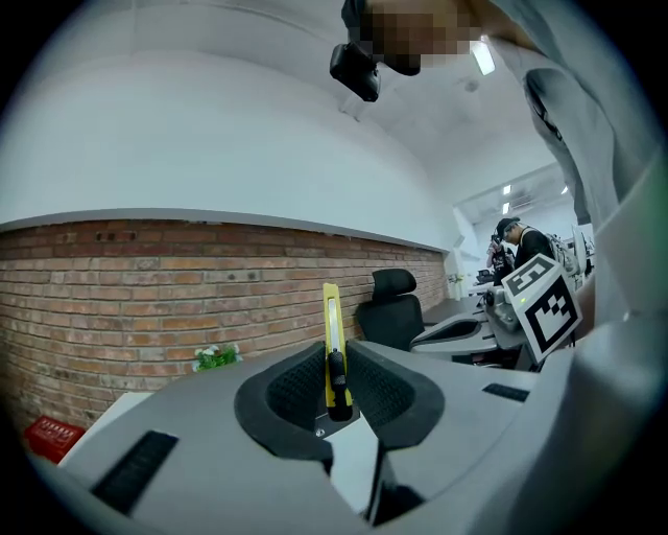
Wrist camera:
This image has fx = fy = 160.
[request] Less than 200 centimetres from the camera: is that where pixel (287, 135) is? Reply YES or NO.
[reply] YES
